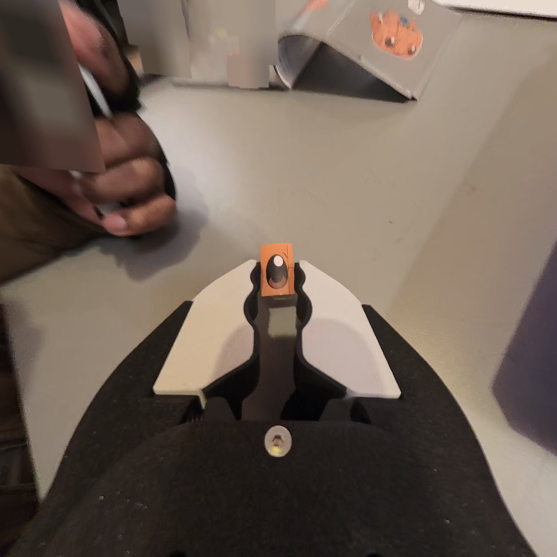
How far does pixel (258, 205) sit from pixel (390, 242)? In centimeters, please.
11.5 cm

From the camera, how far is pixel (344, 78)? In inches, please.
9.7 in

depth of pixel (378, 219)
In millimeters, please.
176 mm

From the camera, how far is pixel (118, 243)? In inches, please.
9.4 in

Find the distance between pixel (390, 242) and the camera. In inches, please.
6.6 in

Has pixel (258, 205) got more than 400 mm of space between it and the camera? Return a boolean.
false

